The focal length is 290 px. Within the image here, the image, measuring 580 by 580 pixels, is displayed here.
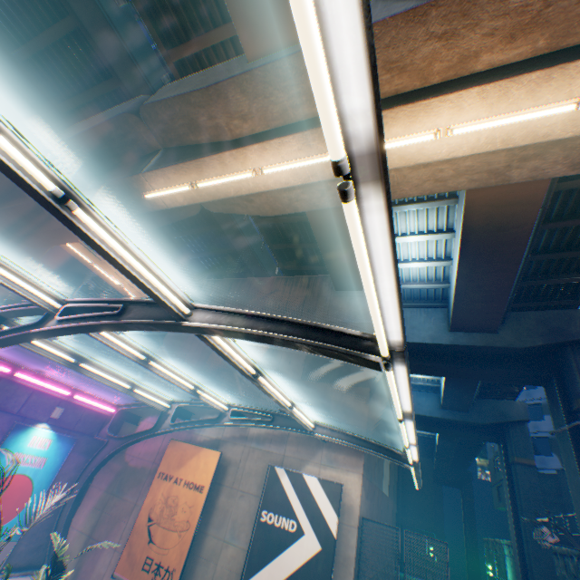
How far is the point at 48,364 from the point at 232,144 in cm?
1149

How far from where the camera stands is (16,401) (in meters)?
10.9

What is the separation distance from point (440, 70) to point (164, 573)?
16.2 metres

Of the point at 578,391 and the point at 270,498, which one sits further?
the point at 578,391

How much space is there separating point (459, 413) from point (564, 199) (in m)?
20.5

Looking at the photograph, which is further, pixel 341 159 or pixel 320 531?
pixel 320 531

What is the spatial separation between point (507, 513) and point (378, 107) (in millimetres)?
31700

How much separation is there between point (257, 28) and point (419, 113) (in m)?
4.49

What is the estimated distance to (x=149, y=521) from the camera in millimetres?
10617

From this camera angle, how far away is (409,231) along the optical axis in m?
12.9

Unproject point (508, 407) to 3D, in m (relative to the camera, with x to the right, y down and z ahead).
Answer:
(18.02, 9.66, 23.88)

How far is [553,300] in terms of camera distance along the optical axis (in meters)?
14.2

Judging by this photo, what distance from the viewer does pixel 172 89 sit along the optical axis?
936 centimetres

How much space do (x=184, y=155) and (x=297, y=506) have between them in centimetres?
1197

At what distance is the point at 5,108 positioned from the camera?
427 inches

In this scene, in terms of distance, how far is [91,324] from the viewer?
17.8 feet

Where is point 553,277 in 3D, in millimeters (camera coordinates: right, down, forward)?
(11880, -552, 13086)

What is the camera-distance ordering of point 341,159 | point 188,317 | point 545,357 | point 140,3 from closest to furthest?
point 341,159 → point 188,317 → point 140,3 → point 545,357

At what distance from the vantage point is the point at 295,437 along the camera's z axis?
37.7ft

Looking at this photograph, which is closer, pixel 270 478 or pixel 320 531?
pixel 320 531

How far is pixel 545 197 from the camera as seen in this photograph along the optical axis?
9.23m

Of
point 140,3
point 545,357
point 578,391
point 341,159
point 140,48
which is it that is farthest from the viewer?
point 545,357

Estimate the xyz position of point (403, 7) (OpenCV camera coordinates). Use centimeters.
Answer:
(231, -573, 588)
